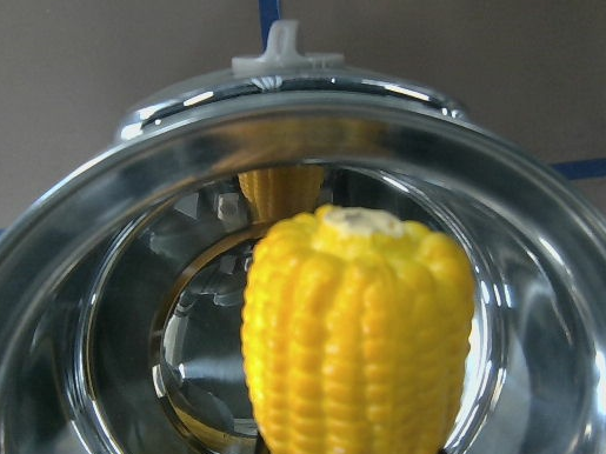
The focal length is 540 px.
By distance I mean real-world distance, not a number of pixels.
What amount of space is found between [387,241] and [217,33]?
189mm

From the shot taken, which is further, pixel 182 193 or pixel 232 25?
pixel 232 25

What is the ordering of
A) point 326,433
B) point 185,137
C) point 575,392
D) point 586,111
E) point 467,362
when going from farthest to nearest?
point 586,111 → point 467,362 → point 575,392 → point 185,137 → point 326,433

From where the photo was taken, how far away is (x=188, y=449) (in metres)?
0.259

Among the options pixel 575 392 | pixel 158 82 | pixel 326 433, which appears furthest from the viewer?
pixel 158 82

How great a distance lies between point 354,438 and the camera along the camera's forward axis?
108mm

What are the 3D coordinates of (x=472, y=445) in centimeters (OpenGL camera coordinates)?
(7.6, -9.8, -24.0)

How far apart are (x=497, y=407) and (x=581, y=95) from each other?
0.554ft

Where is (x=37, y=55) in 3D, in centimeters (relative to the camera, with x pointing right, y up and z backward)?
(-12.6, 8.1, -26.0)

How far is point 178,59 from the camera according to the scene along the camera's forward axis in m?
0.266

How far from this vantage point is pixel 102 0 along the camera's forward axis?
0.843 feet

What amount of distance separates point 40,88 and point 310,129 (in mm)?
176

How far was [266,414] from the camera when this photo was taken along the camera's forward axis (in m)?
0.116

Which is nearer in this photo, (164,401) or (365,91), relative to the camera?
(365,91)

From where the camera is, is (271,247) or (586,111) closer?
(271,247)

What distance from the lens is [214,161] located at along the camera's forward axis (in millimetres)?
154

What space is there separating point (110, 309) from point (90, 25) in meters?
0.135

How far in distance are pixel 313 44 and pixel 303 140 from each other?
13.5 cm

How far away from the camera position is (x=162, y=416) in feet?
0.838

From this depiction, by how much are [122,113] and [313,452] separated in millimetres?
208

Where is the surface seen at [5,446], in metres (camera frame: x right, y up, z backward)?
(-0.096, -0.071, -0.172)

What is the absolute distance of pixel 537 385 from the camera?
0.210 meters

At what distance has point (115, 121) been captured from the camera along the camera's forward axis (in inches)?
10.60
